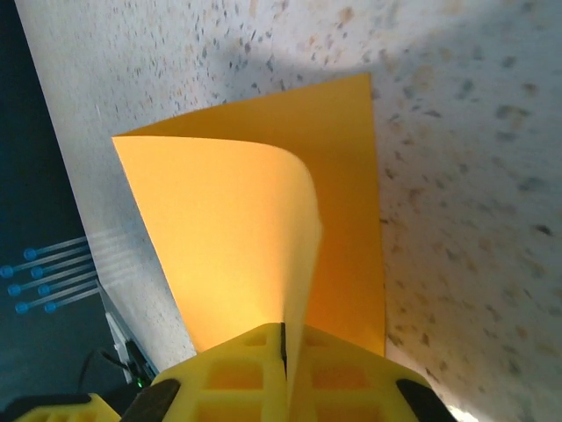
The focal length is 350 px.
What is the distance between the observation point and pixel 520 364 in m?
0.069

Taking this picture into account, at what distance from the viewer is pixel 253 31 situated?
104 millimetres

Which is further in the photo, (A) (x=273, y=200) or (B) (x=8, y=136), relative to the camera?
(B) (x=8, y=136)

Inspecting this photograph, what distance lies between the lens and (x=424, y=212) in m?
0.076

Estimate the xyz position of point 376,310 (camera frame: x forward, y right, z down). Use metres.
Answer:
(0.095, 0.026, 0.027)

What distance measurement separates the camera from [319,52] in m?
0.087

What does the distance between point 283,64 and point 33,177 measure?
2.109 feet

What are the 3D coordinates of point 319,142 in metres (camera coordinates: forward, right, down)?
(0.088, 0.009, -0.018)

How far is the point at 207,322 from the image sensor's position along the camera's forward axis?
0.145 m

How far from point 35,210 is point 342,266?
2.195ft

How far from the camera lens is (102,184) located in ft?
1.165

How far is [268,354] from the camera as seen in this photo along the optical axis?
0.072m

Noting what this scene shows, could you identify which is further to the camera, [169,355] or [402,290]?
[169,355]

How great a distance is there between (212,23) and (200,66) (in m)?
0.018

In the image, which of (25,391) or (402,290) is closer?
(402,290)

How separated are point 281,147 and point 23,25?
0.600 meters

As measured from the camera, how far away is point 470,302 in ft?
0.242

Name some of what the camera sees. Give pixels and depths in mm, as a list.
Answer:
- paper (255,229): 115 mm
